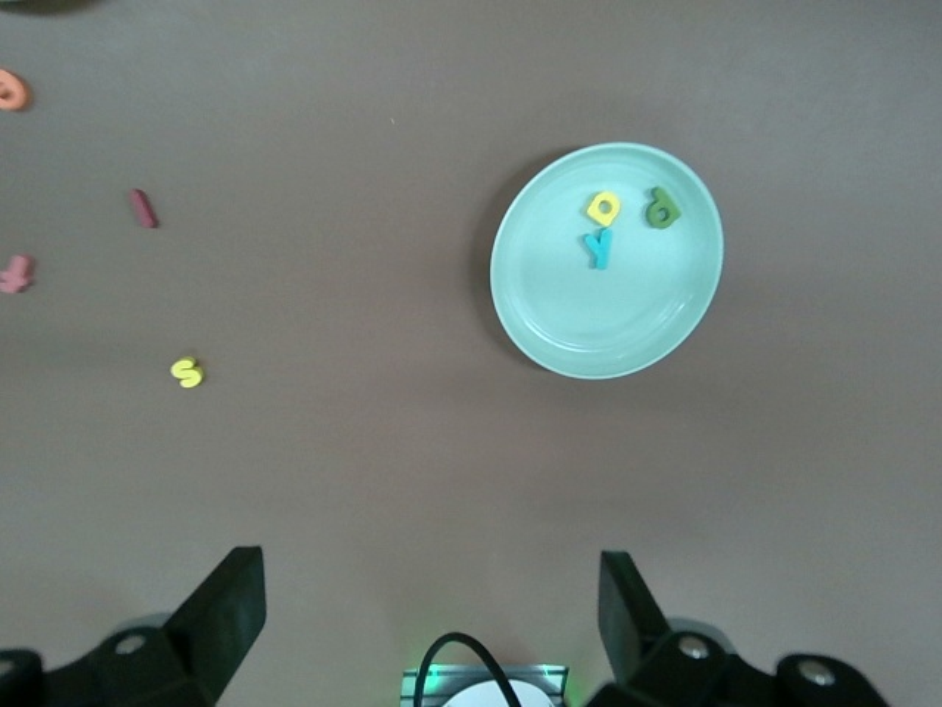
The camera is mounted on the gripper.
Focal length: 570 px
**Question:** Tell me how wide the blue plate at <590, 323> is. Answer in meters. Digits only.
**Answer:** 0.197

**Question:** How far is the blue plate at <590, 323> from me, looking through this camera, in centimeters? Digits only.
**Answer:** 51.1

